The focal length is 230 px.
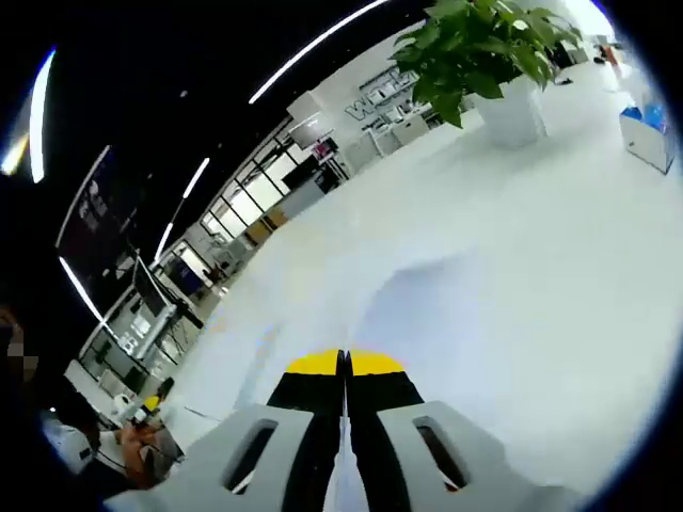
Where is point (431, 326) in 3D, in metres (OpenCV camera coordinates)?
(0.083, 0.069, 0.188)

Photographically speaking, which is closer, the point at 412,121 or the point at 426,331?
the point at 426,331

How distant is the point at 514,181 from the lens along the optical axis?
0.25 meters

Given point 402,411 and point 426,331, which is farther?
point 426,331

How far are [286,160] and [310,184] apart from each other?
4.104ft

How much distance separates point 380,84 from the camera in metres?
3.80

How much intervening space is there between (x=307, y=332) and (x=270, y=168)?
5.80 metres

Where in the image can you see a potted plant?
(486,53)

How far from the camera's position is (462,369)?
136 millimetres

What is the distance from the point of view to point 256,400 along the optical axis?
239mm

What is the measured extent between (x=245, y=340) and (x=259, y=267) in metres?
0.50

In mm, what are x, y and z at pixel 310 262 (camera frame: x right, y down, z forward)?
(-75, 24, 523)

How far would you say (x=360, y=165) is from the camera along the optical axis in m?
2.04

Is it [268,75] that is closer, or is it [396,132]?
[396,132]

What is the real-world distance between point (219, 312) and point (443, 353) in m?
0.84

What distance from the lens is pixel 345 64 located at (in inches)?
145.17

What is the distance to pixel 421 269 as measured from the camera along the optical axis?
0.853 ft

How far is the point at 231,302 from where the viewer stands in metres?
0.74
